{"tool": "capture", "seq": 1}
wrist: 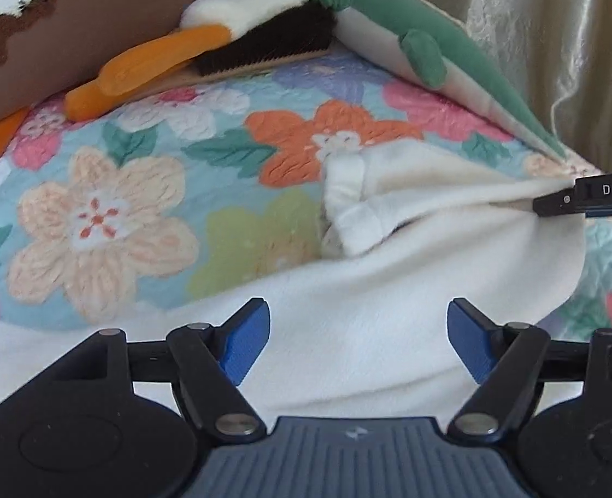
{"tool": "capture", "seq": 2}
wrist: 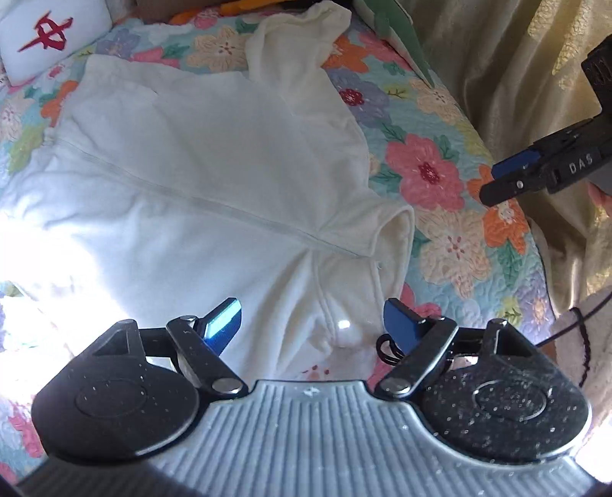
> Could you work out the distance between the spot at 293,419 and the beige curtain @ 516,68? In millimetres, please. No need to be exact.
858
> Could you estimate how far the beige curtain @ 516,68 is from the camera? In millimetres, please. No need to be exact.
508
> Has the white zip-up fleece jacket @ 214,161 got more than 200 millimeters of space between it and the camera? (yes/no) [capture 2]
yes
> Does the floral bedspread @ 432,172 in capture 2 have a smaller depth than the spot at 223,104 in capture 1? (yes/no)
no
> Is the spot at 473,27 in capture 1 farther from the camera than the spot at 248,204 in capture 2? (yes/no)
yes
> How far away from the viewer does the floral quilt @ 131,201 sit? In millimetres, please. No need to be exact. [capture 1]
316
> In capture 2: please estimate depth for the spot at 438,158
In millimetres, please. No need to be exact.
497
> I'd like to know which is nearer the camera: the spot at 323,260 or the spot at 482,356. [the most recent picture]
spot at 482,356
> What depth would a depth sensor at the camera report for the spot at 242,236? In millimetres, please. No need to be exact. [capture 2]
356
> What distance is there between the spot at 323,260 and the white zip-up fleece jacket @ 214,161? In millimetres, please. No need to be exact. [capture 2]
208
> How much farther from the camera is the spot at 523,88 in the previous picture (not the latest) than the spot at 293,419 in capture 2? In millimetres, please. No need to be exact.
623
